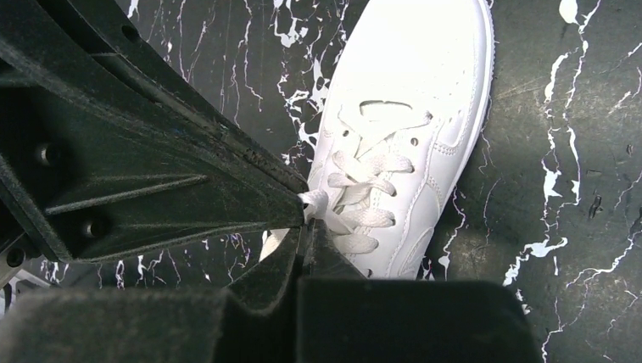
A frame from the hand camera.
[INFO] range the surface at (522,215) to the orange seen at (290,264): Orange not visible
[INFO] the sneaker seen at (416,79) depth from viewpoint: 17.8 centimetres
